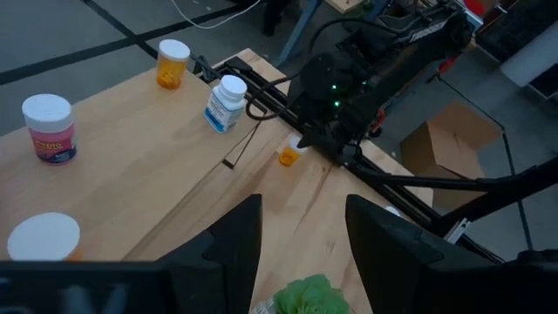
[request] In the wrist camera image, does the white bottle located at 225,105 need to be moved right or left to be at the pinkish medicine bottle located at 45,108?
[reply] left
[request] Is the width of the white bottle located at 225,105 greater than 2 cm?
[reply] yes
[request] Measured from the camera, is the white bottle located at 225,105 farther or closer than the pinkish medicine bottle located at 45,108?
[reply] farther
